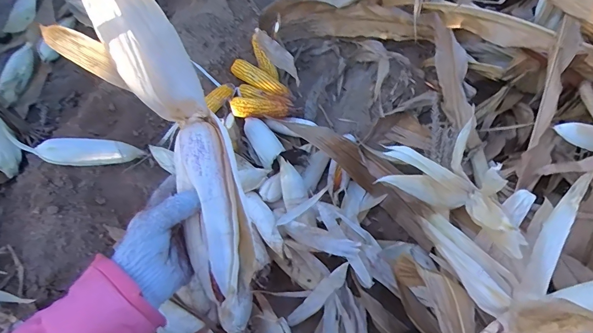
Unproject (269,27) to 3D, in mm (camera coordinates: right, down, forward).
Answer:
(-82, -416, 1097)

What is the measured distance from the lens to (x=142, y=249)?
344 mm

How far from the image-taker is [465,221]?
0.64 meters

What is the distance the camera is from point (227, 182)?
403mm

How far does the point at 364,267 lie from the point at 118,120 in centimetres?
73.8

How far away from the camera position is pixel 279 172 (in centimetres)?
84.4

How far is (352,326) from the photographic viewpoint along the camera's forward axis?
0.75 metres

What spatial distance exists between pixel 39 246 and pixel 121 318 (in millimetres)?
576

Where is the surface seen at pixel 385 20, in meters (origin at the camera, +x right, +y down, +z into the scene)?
(0.253, -0.416, 1.047)

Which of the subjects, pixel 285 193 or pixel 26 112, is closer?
pixel 285 193

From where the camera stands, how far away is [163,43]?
0.34 meters

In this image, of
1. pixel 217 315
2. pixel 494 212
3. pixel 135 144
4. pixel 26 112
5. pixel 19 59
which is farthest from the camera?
pixel 19 59

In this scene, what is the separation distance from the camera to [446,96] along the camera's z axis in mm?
829

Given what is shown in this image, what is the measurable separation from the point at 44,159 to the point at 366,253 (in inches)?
30.69

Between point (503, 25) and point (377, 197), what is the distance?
1.479 ft

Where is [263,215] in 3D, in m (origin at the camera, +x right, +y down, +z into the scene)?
(-0.073, 0.109, 0.810)

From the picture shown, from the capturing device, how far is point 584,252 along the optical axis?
602 mm

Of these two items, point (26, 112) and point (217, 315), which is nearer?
point (217, 315)

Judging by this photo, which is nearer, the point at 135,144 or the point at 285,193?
the point at 285,193

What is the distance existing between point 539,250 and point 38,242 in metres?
0.90

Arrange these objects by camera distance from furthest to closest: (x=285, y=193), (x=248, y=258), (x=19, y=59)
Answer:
1. (x=19, y=59)
2. (x=285, y=193)
3. (x=248, y=258)

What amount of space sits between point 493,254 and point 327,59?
800 mm

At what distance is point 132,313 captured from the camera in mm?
324
